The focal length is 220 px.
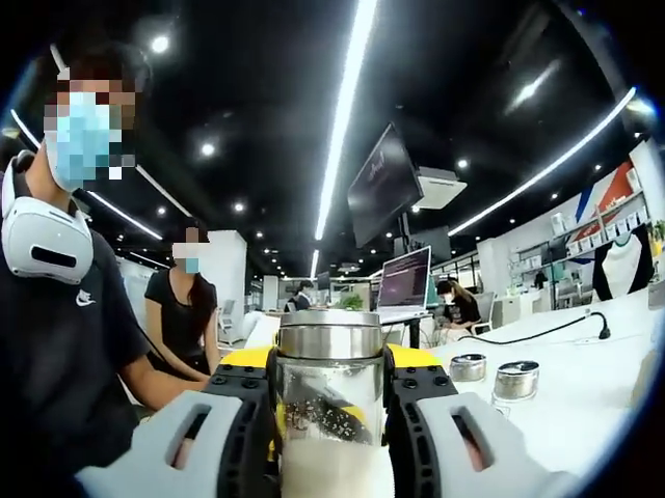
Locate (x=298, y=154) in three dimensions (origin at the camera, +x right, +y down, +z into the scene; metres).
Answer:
(-0.453, -1.352, 2.903)

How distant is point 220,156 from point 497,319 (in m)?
4.859

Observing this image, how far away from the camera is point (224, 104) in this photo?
1.936m

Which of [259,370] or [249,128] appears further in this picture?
[249,128]

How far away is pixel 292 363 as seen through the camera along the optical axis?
8.6cm

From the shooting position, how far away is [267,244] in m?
6.029

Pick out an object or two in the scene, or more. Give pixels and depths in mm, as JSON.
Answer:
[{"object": "hanging monitor", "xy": [384, 178], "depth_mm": 843}]

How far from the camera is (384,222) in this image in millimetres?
889

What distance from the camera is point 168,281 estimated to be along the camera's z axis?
705 mm

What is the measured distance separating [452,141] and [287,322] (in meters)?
3.375

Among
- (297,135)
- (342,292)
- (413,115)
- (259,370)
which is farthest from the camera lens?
(342,292)

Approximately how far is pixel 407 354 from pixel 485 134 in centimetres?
348.1

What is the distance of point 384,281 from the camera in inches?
39.51

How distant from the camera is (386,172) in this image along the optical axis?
0.827 meters

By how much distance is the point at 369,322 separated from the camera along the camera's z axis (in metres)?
0.097

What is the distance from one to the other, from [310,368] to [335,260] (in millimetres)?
6139

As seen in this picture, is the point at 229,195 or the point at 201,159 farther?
the point at 229,195

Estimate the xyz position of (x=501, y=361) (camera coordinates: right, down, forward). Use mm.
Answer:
(369, 244, 318)
